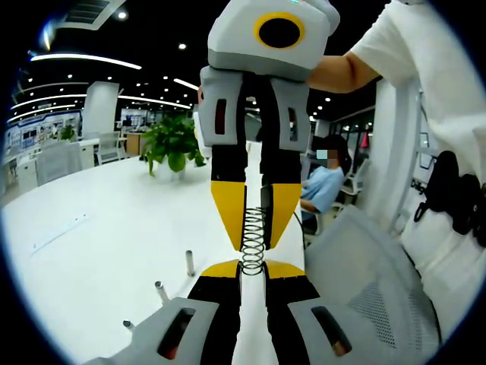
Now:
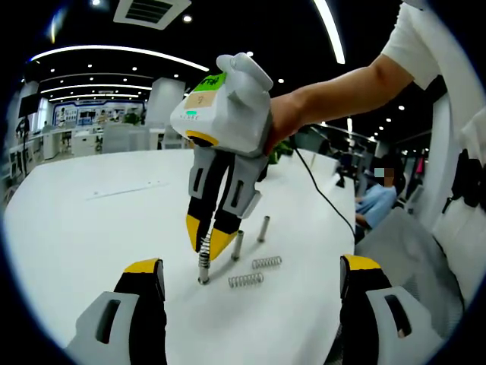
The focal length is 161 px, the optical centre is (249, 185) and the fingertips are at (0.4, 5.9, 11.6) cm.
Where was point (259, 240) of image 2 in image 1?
[190, 275]
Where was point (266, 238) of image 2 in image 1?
[196, 270]
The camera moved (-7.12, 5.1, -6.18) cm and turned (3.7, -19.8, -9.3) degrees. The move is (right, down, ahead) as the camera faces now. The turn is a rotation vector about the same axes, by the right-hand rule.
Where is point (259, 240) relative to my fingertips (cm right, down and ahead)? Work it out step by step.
In image 1: (190, 275)
Lens distortion: too large to triangulate
Depth: about 32.9 cm
Right of the camera: about 2.2 cm
Down from the camera: about 11.8 cm
From the fingertips = (right, down, depth) - fingertips = (2.2, 11.8, 32.9) - (0.4, 5.9, 11.6) = (1.8, 5.9, 21.3) cm
If I closed now, would that point be between the fingertips? no
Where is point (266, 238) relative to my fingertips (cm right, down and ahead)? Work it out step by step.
In image 1: (196, 270)
Lens distortion: too large to triangulate
Depth: about 34.2 cm
Right of the camera: about 3.9 cm
Down from the camera: about 11.8 cm
From the fingertips = (right, down, depth) - fingertips = (3.9, 11.8, 34.2) - (0.4, 5.9, 11.6) = (3.5, 5.9, 22.6) cm
If I closed now, would that point be between the fingertips? no
